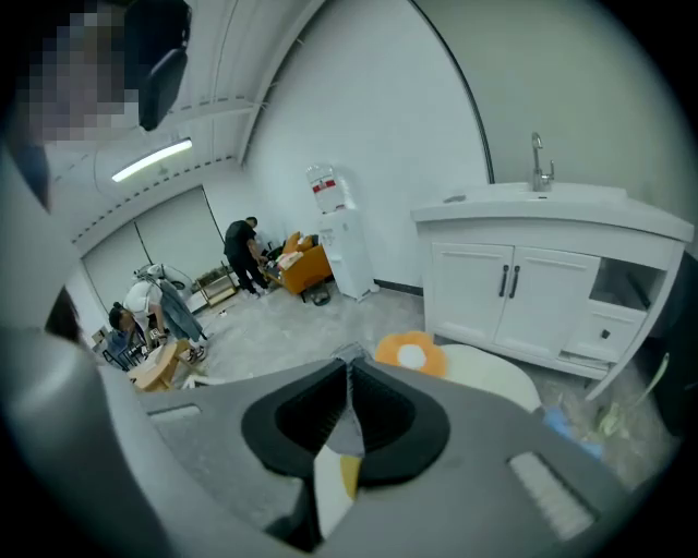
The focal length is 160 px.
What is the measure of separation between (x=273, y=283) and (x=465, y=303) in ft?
9.185

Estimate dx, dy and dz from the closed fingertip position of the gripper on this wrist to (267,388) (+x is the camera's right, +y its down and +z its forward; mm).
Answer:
(-32, -3, -41)

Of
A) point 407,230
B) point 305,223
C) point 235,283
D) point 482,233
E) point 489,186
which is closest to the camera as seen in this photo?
point 482,233

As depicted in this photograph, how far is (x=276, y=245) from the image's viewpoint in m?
3.506

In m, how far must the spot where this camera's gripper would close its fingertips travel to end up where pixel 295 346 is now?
1.332

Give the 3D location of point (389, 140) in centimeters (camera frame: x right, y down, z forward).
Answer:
(26.0, -92.2, 85.5)

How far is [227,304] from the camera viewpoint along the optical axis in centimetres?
271.7

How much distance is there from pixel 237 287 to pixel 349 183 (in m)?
3.358

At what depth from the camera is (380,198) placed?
1.162 m

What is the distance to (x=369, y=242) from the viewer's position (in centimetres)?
148.4

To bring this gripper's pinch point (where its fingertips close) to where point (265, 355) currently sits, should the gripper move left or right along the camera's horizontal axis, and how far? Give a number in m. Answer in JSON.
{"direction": "left", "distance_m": 0.703}

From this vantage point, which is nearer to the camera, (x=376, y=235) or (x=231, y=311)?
(x=376, y=235)

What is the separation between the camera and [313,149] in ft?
4.388

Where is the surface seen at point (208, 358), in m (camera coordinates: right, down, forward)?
(-1.525, 0.819, 1.375)

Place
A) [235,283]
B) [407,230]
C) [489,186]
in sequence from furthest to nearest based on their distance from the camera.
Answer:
[235,283] → [407,230] → [489,186]

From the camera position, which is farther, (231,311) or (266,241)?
(266,241)

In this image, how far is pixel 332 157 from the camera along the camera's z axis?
1244 mm

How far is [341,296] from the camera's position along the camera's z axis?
176.6cm

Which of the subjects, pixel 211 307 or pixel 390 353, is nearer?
pixel 390 353

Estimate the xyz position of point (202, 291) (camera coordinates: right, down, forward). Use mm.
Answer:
(-3173, 193, 2864)

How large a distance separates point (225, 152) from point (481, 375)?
4.596m

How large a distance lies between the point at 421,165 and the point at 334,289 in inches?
60.13

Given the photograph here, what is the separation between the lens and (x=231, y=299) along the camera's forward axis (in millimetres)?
2942

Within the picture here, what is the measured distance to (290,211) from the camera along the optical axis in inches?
90.22

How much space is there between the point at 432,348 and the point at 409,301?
29.58 inches

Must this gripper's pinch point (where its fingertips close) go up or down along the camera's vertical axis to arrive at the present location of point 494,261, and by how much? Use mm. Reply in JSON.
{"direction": "up", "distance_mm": 123}

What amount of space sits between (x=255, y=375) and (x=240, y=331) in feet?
2.846
